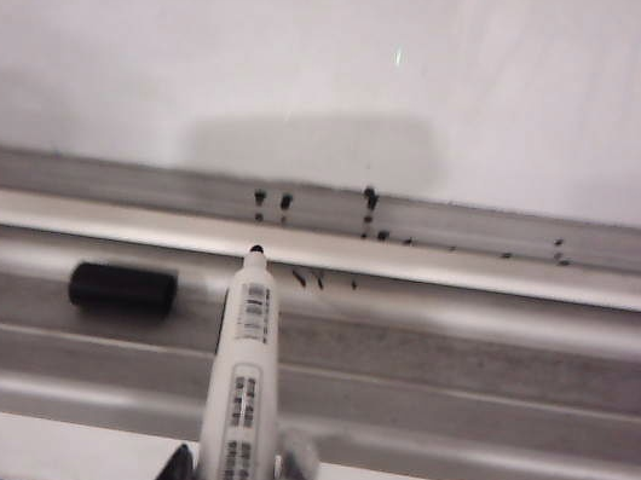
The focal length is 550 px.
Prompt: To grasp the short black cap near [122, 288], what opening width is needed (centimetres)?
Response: 1.7 centimetres

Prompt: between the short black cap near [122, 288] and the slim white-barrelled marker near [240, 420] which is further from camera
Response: the short black cap

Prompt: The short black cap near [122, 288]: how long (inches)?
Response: 1.4 inches

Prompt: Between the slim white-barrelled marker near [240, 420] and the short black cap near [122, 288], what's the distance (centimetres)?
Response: 9.1 centimetres

